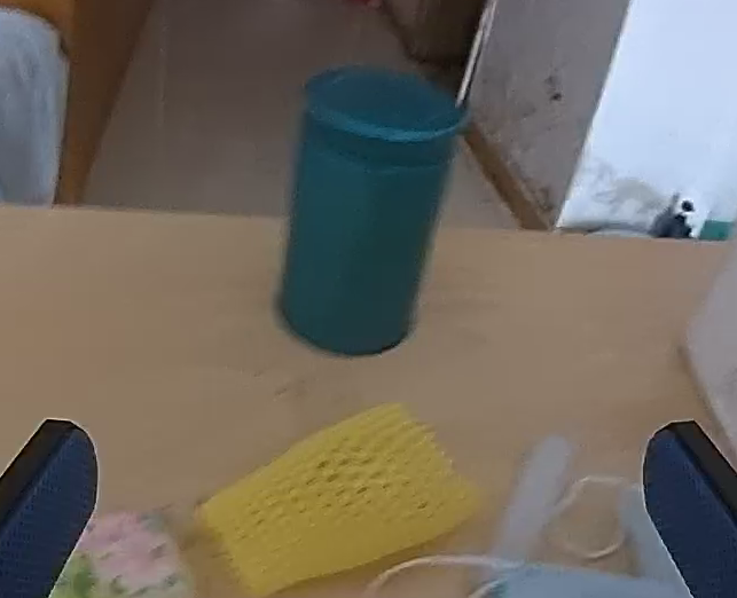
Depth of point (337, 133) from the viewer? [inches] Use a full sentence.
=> Seen from the camera, point (337, 133) lies at a depth of 13.0 inches.
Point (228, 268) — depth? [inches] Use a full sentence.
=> The picture puts point (228, 268) at a depth of 17.7 inches.
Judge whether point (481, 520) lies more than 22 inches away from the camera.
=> Nope
